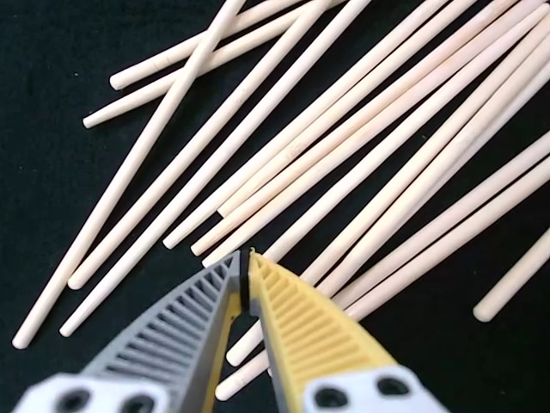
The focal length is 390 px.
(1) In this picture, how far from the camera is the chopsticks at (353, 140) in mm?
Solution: 137
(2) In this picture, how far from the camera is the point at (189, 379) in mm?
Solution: 76
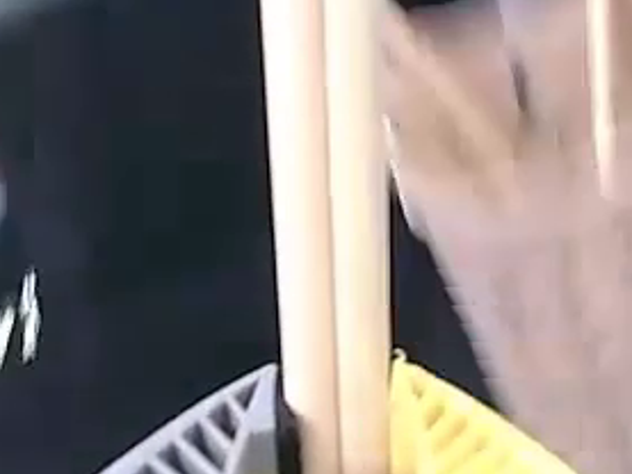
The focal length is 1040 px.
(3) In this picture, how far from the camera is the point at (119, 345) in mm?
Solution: 520
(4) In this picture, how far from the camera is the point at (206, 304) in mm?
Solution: 520
